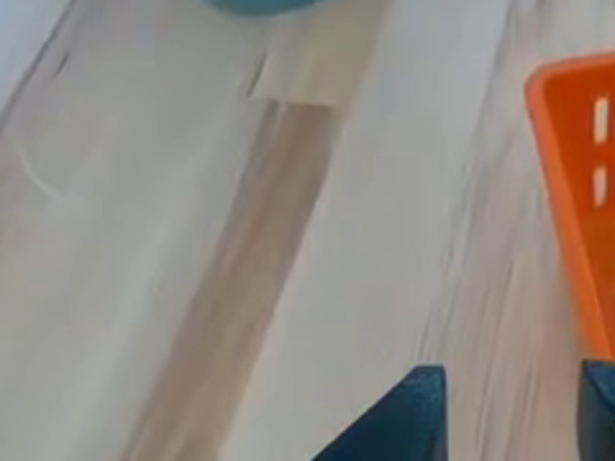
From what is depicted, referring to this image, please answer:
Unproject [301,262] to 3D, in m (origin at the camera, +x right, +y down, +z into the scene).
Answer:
(-0.001, 0.010, 0.255)

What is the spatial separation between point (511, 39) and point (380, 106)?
5.2 cm

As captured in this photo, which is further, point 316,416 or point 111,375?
point 111,375

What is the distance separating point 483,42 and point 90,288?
153 mm

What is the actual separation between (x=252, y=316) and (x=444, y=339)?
0.058 m

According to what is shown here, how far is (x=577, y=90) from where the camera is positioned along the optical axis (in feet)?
0.655

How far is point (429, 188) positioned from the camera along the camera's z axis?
0.847ft

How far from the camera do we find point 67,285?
27.2cm

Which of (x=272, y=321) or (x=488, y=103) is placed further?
(x=488, y=103)

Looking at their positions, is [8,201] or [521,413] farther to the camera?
[8,201]

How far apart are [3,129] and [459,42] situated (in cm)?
16.5

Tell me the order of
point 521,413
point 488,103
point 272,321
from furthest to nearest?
point 488,103 > point 272,321 > point 521,413

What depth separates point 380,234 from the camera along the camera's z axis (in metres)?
0.253

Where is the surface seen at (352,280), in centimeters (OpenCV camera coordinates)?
(1.4, 1.5, 24.7)

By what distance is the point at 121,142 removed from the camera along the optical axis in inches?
11.84

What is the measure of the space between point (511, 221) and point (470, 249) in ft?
0.051

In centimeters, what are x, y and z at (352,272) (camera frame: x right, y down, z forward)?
(1.4, 1.3, 24.9)

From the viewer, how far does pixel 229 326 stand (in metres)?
0.249

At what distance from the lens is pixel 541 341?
22.1cm

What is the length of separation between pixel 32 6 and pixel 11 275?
0.418ft

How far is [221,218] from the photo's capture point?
0.272 meters

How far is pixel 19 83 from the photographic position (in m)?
0.330

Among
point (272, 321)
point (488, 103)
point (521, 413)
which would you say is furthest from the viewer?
point (488, 103)
